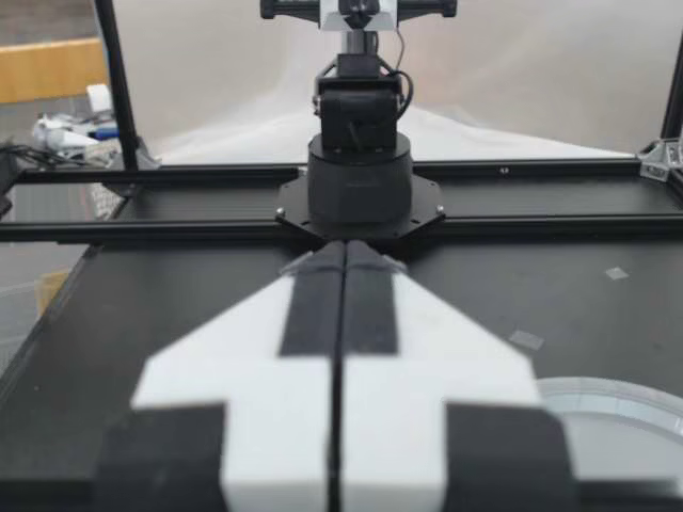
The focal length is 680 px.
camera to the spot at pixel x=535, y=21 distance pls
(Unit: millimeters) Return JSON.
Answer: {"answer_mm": 1007}
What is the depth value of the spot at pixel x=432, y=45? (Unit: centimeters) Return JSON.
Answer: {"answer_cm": 105.5}
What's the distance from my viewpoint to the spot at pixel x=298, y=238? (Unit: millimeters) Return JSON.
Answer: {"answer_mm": 806}
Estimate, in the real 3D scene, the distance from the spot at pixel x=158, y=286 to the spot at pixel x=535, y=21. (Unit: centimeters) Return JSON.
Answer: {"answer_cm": 67.9}
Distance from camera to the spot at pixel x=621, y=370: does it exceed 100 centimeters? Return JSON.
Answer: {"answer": false}
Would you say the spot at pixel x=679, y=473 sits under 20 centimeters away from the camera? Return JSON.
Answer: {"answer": false}
